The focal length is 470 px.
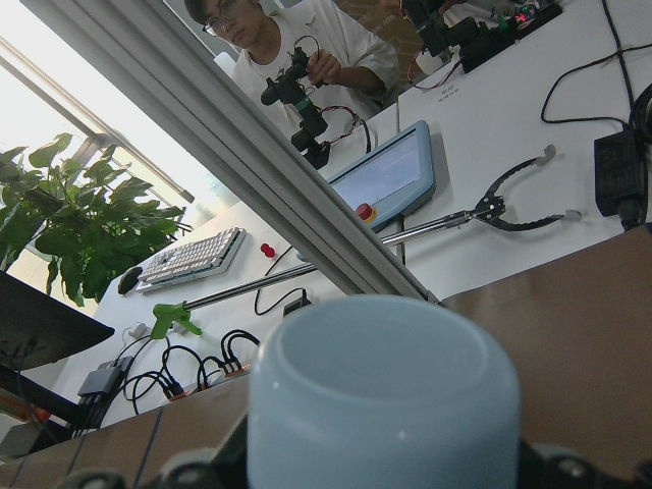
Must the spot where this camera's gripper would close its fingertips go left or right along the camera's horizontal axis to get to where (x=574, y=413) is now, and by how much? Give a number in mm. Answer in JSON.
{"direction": "right", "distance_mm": 185}

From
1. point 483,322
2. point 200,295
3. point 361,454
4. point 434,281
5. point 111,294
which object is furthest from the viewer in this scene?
point 111,294

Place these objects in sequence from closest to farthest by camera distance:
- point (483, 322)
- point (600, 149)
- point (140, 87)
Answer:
point (140, 87), point (483, 322), point (600, 149)

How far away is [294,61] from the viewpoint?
107.5 centimetres

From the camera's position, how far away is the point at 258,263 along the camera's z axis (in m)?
1.041

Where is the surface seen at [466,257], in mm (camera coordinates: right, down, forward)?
(192, 18, 659)

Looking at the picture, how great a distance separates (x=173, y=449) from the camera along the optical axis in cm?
69.2

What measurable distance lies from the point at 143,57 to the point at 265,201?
0.483 feet

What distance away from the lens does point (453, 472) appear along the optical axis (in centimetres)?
9.8

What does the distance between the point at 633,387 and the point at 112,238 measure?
2853 mm

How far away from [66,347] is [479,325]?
0.891m

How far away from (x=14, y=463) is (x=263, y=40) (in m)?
1.204

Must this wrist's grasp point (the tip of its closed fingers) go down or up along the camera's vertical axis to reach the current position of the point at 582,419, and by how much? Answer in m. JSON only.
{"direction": "down", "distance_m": 0.080}

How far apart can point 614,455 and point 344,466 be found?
13.47 inches

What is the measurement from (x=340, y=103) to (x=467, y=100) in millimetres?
557

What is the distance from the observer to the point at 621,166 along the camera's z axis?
550 mm

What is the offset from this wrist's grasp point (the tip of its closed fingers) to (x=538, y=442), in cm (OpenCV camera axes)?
(15.8, 10.2, 22.1)

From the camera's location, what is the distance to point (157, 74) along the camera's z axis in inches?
13.37

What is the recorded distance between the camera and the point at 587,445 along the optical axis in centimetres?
35.8

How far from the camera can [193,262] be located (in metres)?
1.200

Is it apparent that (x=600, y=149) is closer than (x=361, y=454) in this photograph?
No

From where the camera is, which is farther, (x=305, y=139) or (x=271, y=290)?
(x=305, y=139)

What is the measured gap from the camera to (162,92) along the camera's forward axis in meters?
0.350

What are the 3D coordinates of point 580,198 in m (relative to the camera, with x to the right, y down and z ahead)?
(0.317, -0.058, 0.595)

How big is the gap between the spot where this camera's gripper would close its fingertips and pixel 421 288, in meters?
0.357

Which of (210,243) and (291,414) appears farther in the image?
(210,243)

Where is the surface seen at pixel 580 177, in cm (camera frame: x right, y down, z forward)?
(32.8, -8.7, 61.5)
